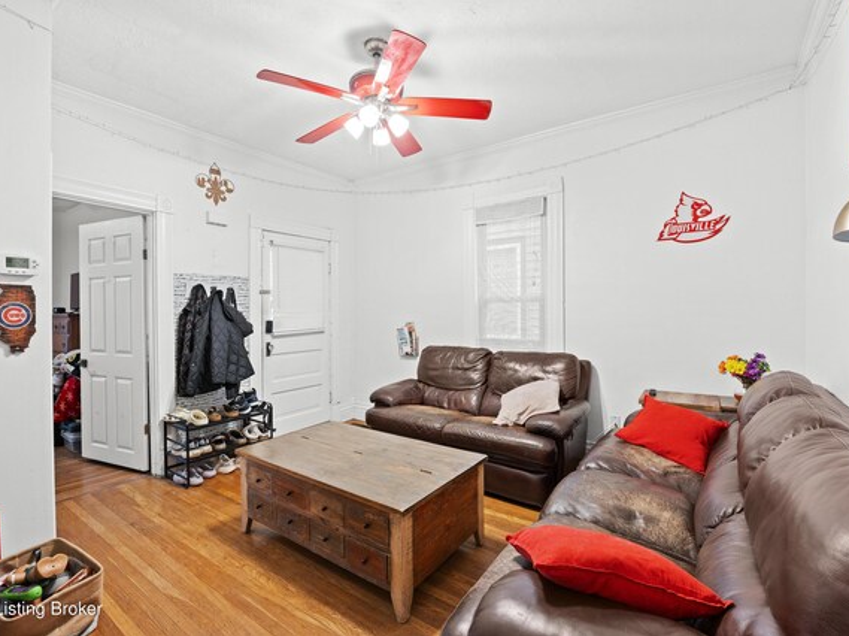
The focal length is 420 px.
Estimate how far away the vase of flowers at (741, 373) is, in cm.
256.2
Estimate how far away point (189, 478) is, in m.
3.145
